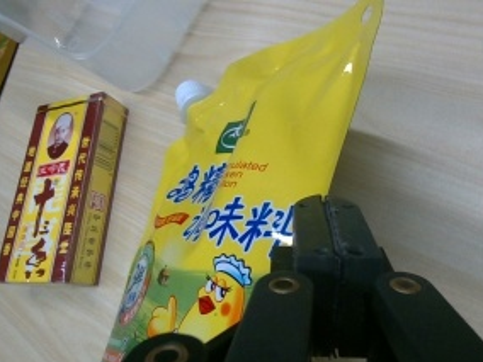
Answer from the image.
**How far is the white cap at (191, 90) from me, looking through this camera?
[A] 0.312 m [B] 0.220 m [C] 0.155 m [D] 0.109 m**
B

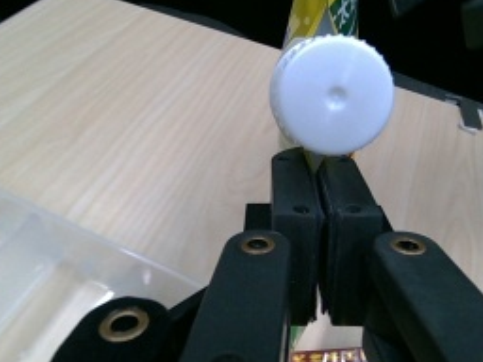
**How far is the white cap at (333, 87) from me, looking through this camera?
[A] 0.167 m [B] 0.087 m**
B

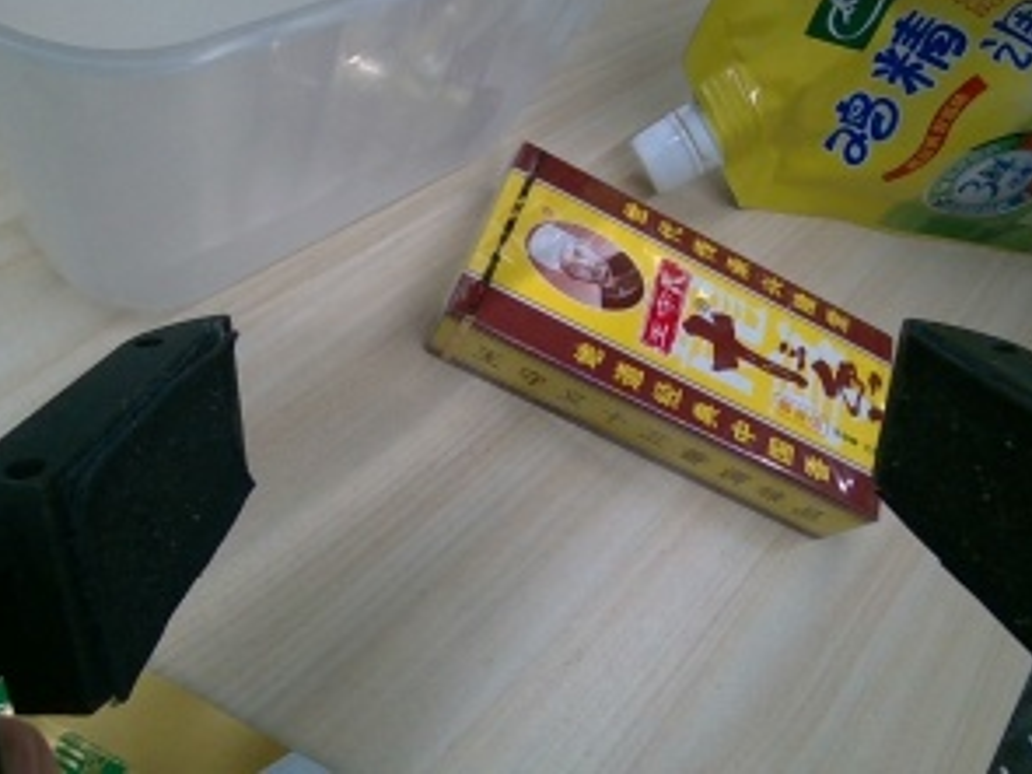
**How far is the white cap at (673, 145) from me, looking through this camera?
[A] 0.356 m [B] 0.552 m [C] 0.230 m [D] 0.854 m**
C

